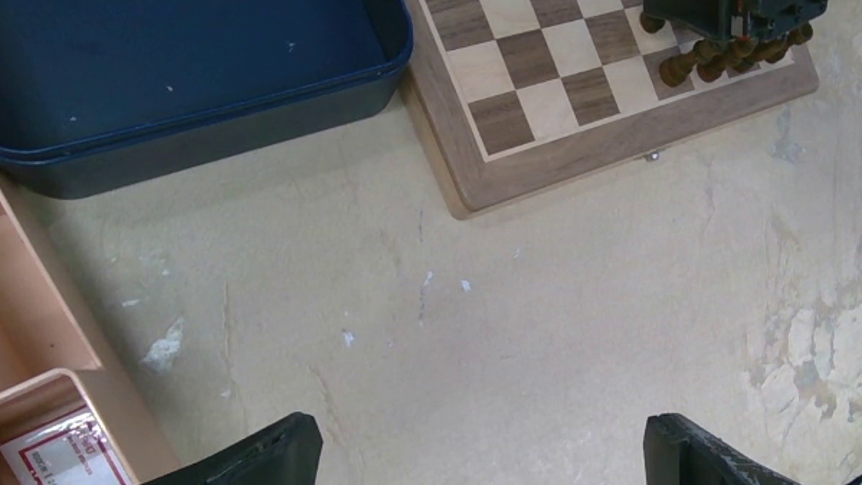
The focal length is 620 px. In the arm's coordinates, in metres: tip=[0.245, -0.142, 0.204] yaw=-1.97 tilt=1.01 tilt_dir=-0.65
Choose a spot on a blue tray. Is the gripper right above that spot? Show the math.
Blue tray: at (124, 75)
Going straight down, the gripper lands at: (367, 414)
Error right in the picture: about -0.122 m
Error up in the picture: about 0.160 m
Picture right, in the arm's axes = (cos(yaw), sin(yaw)) = (cos(-1.97), sin(-1.97)) = (-0.389, -0.921)
Picture up, in the arm's axes = (-sin(yaw), cos(yaw)) = (0.921, -0.389)
Move = error right * picture right + error up * picture up = -0.122 * (-0.389, -0.921) + 0.160 * (0.921, -0.389) = (0.195, 0.050) m
Target = tip + move = (0.245, -0.142) + (0.195, 0.050) = (0.440, -0.092) m
Length of the move = sqrt(0.195^2 + 0.050^2) = 0.201 m
Lined up (within 0.02 m)? 0.201 >= 0.02, so no
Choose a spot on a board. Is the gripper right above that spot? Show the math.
Board: at (544, 101)
Going straight down, the gripper lands at: (367, 414)
Error right in the picture: about 0.088 m
Error up in the picture: about 0.177 m
Picture right, in the arm's axes = (cos(yaw), sin(yaw)) = (cos(-1.97), sin(-1.97)) = (-0.389, -0.921)
Picture up, in the arm's axes = (-sin(yaw), cos(yaw)) = (0.921, -0.389)
Move = error right * picture right + error up * picture up = 0.088 * (-0.389, -0.921) + 0.177 * (0.921, -0.389) = (0.129, -0.150) m
Target = tip + move = (0.245, -0.142) + (0.129, -0.150) = (0.374, -0.292) m
Length of the move = sqrt(0.129^2 + (-0.150)^2) = 0.198 m
Lined up (within 0.02 m)? 0.198 >= 0.02, so no
